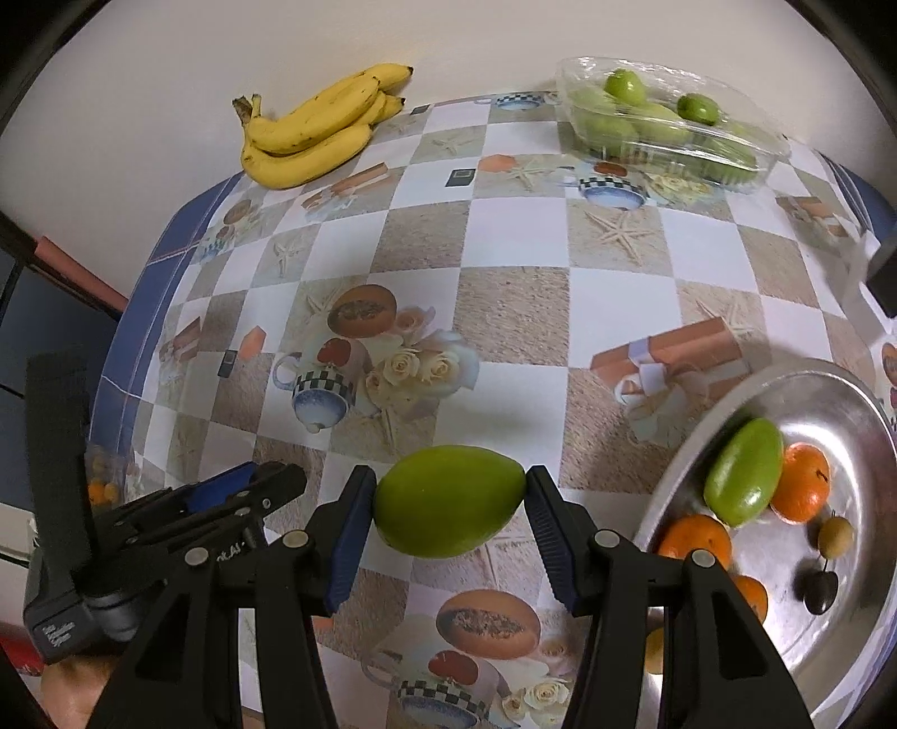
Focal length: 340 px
Can you tell whether the green mango is broader than 0.8 in? -> Yes.
